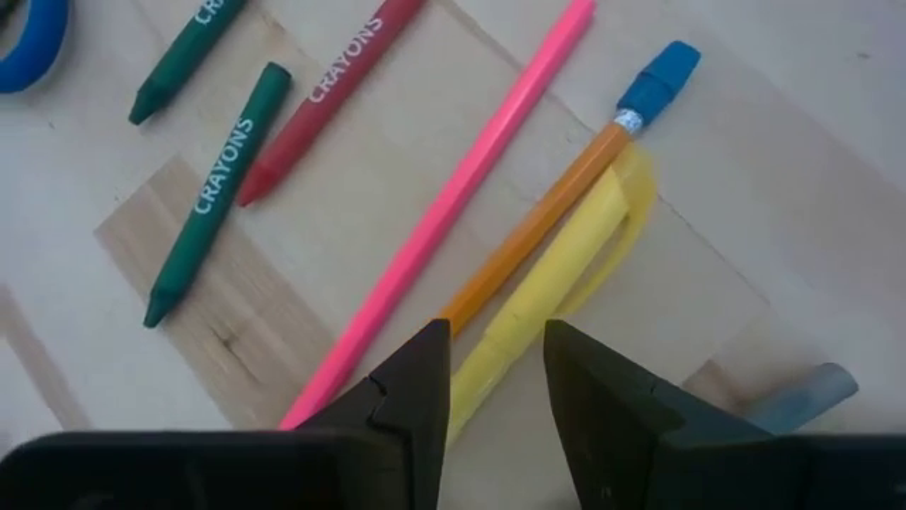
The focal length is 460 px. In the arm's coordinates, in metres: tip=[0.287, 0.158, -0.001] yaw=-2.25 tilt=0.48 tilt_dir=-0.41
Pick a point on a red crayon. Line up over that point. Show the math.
Red crayon: pixel (347, 71)
Where the gripper would land: (500, 334)
Error right in the picture ≈ -0.046 m
Error up in the picture ≈ 0.077 m
Picture right, in the arm's axes = (cos(yaw), sin(yaw)) = (cos(-2.25), sin(-2.25)) = (-0.628, -0.778)
Picture up, in the arm's axes = (-sin(yaw), cos(yaw)) = (0.778, -0.628)
Move = error right × picture right + error up × picture up = -0.046 × (-0.628, -0.778) + 0.077 × (0.778, -0.628) = (0.089, -0.013) m
New position = tip + move = (0.287, 0.158) + (0.089, -0.013) = (0.376, 0.145) m
Distance to move = √(0.089² + (-0.013)²) = 0.090 m
Lined up before the move (within 0.02 m)? 0.090 ≥ 0.02, so no
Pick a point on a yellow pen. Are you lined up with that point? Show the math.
Yellow pen: pixel (620, 197)
Where the gripper would land: (500, 334)
Error right in the picture ≈ 0.031 m
Error up in the picture ≈ 0.035 m
Picture right, in the arm's axes = (cos(yaw), sin(yaw)) = (cos(-2.25), sin(-2.25)) = (-0.628, -0.778)
Picture up, in the arm's axes = (-sin(yaw), cos(yaw)) = (0.778, -0.628)
Move = error right × picture right + error up × picture up = 0.031 × (-0.628, -0.778) + 0.035 × (0.778, -0.628) = (0.008, -0.046) m
New position = tip + move = (0.287, 0.158) + (0.008, -0.046) = (0.295, 0.112) m
Distance to move = √(0.008² + (-0.046)²) = 0.047 m
Lined up (within 0.02 m)? 0.047 ≥ 0.02, so no
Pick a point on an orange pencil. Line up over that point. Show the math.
Orange pencil: pixel (658, 82)
Where the gripper would land: (500, 334)
Error right in the picture ≈ 0.043 m
Error up in the picture ≈ 0.067 m
Picture right, in the arm's axes = (cos(yaw), sin(yaw)) = (cos(-2.25), sin(-2.25)) = (-0.628, -0.778)
Picture up, in the arm's axes = (-sin(yaw), cos(yaw)) = (0.778, -0.628)
Move = error right × picture right + error up × picture up = 0.043 × (-0.628, -0.778) + 0.067 × (0.778, -0.628) = (0.025, -0.076) m
New position = tip + move = (0.287, 0.158) + (0.025, -0.076) = (0.312, 0.082) m
Distance to move = √(0.025² + (-0.076)²) = 0.080 m
Lined up before the move (within 0.02 m)? 0.080 ≥ 0.02, so no
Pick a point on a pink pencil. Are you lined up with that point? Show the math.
Pink pencil: pixel (558, 44)
Where the gripper would land: (500, 334)
Error right in the picture ≈ 0.017 m
Error up in the picture ≈ 0.082 m
Picture right, in the arm's axes = (cos(yaw), sin(yaw)) = (cos(-2.25), sin(-2.25)) = (-0.628, -0.778)
Picture up, in the arm's axes = (-sin(yaw), cos(yaw)) = (0.778, -0.628)
Move = error right × picture right + error up × picture up = 0.017 × (-0.628, -0.778) + 0.082 × (0.778, -0.628) = (0.053, -0.065) m
New position = tip + move = (0.287, 0.158) + (0.053, -0.065) = (0.340, 0.093) m
Distance to move = √(0.053² + (-0.065)²) = 0.084 m
Lined up (within 0.02 m)? 0.084 ≥ 0.02, so no
